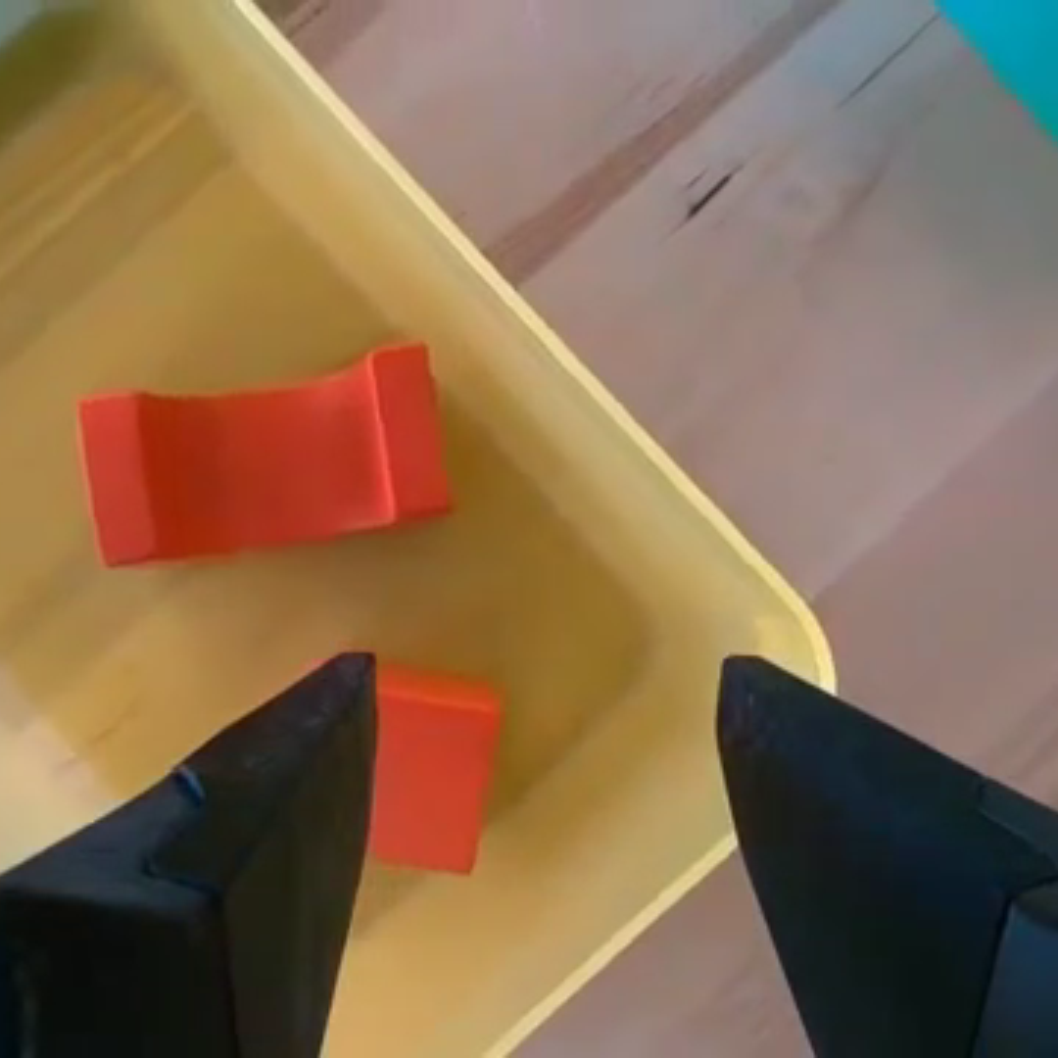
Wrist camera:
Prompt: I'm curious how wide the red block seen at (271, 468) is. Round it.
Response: ~3 cm.

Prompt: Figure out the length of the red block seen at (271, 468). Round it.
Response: ~6 cm.

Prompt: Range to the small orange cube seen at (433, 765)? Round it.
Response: ~16 cm.

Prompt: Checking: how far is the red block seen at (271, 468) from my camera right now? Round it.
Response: ~17 cm.

